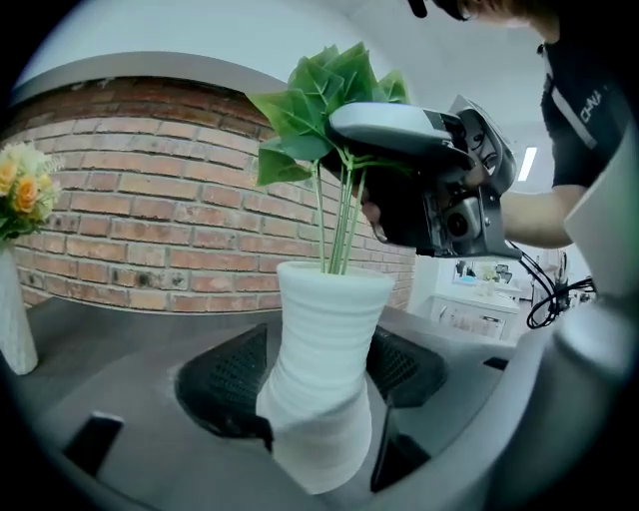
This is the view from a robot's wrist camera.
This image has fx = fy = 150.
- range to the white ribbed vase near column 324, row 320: 4.4 cm
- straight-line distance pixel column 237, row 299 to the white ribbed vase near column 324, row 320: 45.4 cm
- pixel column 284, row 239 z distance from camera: 48.5 cm
